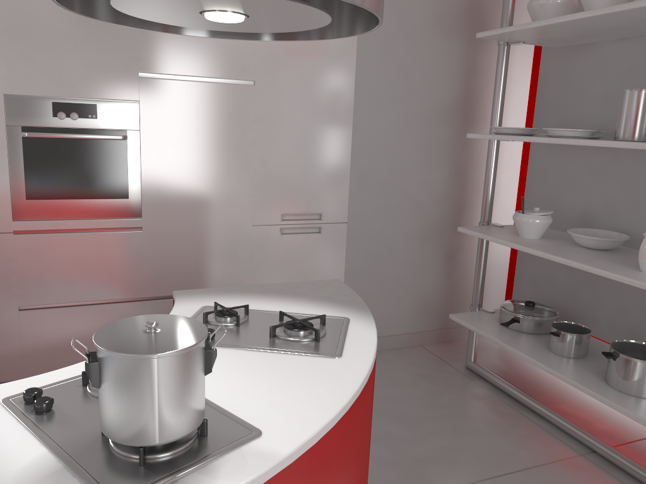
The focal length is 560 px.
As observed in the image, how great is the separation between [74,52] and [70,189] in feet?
2.15

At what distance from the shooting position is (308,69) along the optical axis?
10.3ft

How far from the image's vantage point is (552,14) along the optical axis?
2650 millimetres

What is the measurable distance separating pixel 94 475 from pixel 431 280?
10.1ft

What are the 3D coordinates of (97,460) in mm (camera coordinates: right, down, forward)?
(-373, 362, 925)

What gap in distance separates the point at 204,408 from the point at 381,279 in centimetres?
268

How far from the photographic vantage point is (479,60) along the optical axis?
3.55 metres

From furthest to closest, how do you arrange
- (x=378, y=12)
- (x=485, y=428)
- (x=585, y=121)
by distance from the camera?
(x=585, y=121) > (x=485, y=428) > (x=378, y=12)

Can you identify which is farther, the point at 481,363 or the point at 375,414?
the point at 481,363

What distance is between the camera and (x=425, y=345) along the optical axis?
3.81 metres

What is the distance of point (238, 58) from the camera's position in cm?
296

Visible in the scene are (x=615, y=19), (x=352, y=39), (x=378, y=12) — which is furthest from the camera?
(x=352, y=39)

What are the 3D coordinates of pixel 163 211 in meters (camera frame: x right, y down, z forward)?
(-0.85, -0.16, 2.98)

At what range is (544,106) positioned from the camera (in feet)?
10.6

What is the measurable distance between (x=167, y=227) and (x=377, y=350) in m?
1.59

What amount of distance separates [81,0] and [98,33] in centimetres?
168

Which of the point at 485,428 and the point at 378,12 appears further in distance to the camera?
the point at 485,428

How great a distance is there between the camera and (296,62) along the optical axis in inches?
122

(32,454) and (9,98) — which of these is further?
(9,98)

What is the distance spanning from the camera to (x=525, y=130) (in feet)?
9.16

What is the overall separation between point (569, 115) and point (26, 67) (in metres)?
2.78

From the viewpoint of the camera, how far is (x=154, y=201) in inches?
116

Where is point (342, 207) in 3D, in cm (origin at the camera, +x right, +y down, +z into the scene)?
(12, -21, 339)
